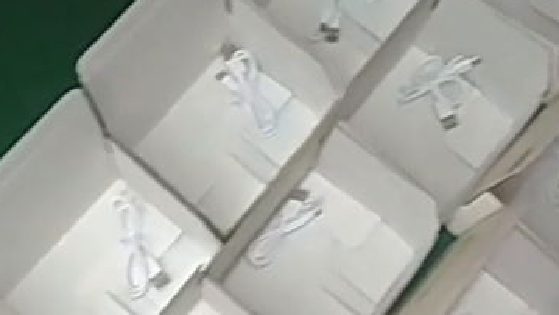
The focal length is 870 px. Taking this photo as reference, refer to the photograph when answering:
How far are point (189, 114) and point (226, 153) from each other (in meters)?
0.052

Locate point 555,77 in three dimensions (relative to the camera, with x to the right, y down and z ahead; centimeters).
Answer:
(22.0, -6.4, 71.2)

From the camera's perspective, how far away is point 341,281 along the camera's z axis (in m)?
0.719

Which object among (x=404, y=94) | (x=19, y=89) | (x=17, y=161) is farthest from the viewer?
(x=19, y=89)

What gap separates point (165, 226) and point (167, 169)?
0.048 meters

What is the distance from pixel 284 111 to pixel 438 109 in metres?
0.132

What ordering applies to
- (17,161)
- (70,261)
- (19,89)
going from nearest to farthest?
(17,161), (70,261), (19,89)

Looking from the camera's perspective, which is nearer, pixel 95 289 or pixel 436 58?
pixel 95 289

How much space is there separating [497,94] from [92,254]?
1.221 ft

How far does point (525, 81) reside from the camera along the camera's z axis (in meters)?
0.765

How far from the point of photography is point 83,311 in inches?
26.97

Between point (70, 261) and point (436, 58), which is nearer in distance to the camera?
point (70, 261)

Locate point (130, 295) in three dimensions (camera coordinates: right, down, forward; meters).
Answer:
(-0.119, 0.110, 0.689)

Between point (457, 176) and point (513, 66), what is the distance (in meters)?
0.106

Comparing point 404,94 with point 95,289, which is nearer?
point 95,289

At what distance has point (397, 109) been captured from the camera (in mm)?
763

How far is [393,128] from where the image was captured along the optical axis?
76.3 cm

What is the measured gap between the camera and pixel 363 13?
782mm

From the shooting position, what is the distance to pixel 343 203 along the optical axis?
735 millimetres

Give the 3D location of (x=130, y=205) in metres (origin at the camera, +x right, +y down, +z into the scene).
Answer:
(-0.122, 0.039, 0.708)

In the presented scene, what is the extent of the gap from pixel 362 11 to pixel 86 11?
0.923 ft

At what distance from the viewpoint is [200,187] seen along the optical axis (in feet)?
2.328

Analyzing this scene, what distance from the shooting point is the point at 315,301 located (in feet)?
2.351
